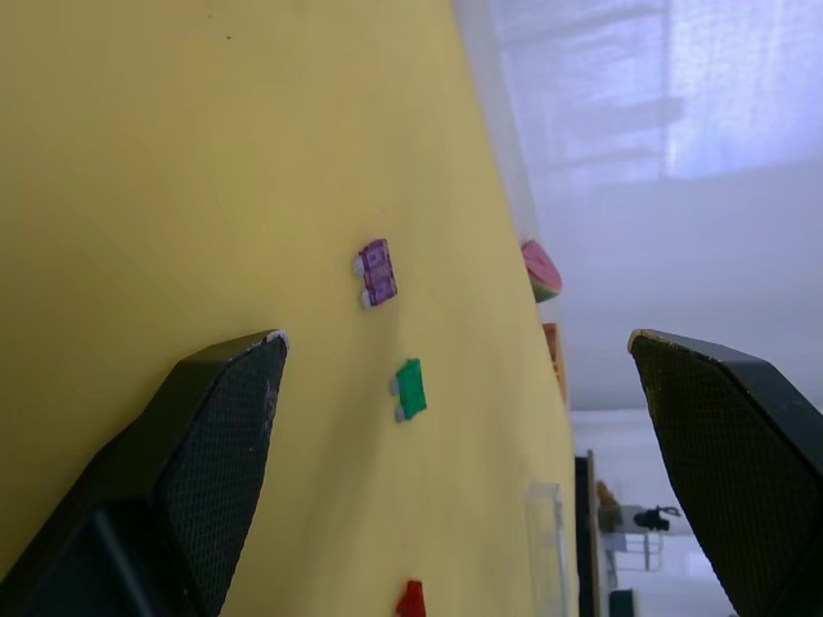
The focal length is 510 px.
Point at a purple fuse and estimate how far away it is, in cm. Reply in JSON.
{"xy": [373, 264], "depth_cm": 15.6}
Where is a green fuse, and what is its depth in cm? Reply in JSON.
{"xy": [406, 386], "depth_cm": 17.1}
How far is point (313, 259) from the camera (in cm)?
12.7
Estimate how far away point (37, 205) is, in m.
0.07
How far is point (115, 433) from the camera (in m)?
0.07
